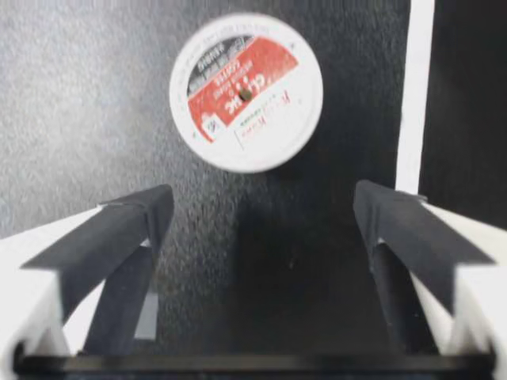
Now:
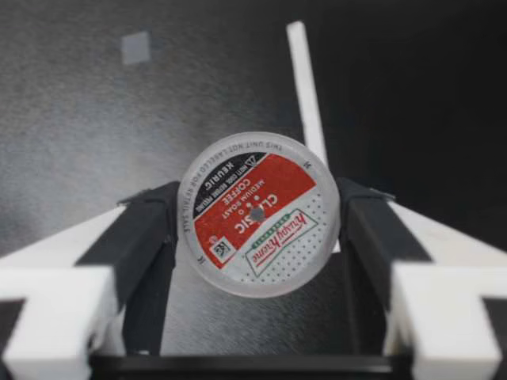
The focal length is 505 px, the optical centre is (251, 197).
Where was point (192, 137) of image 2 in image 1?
hidden
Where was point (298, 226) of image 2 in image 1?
moved
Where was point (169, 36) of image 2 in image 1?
out of view
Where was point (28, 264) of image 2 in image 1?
out of view
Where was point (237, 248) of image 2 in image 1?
moved
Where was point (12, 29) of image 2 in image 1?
out of view
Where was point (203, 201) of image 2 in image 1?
moved
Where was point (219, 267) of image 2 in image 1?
moved
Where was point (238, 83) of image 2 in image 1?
[332, 34]
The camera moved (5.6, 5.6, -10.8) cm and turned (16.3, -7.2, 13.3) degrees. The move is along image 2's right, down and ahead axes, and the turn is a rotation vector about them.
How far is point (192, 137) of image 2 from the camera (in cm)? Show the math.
In image 1: hidden, so can't triangulate
Depth by eye: about 31.3 cm
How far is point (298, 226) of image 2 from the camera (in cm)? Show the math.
In image 1: it moved, so can't triangulate
Depth by eye: about 11.5 cm
